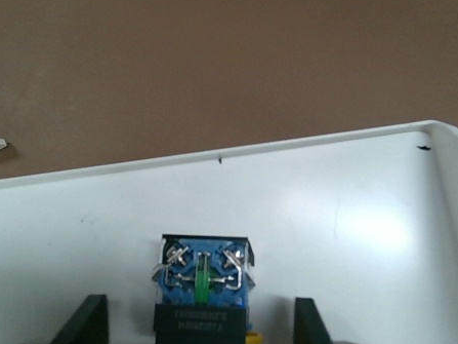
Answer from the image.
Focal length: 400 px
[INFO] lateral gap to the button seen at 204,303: 0.1cm to the right
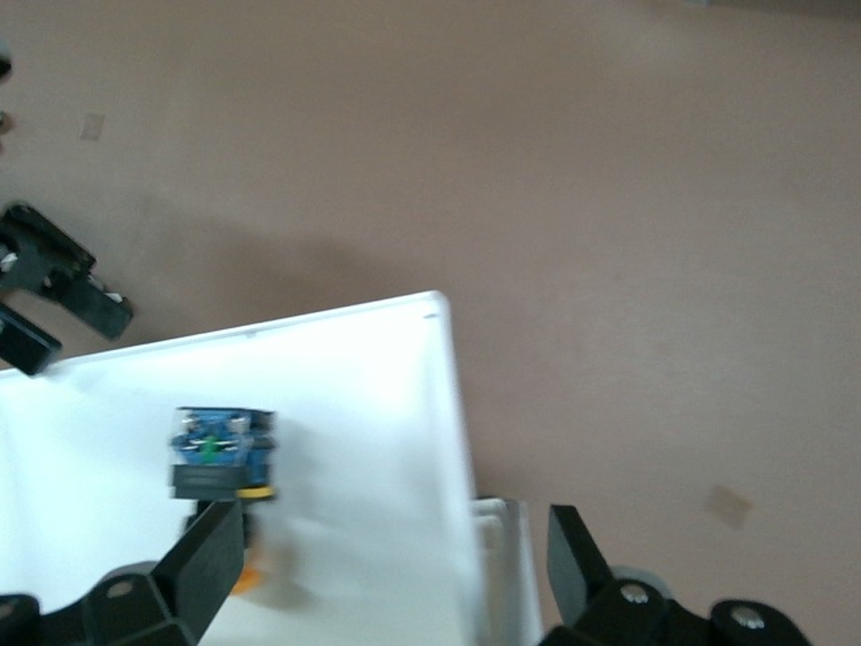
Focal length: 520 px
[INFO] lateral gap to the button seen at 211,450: 8.7cm to the left
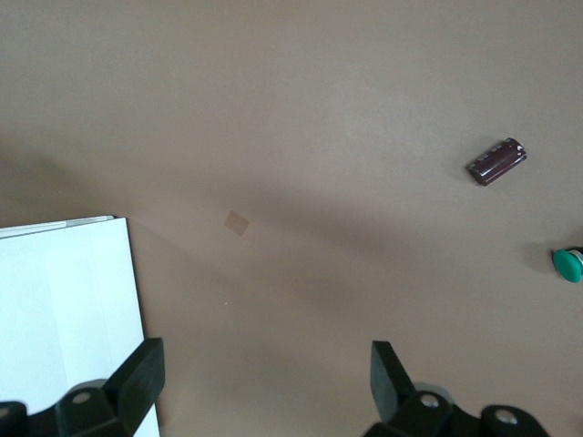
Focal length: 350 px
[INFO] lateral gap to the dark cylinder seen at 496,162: 23.4cm to the right
